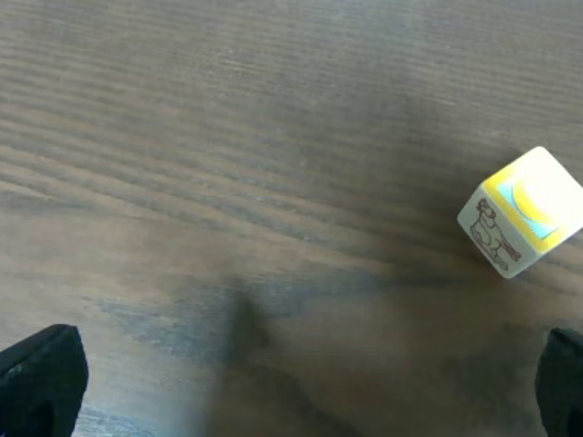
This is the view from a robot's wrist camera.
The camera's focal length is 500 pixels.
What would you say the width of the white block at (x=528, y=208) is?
Around 4.0 centimeters
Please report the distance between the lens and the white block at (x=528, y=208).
Around 16.2 centimeters
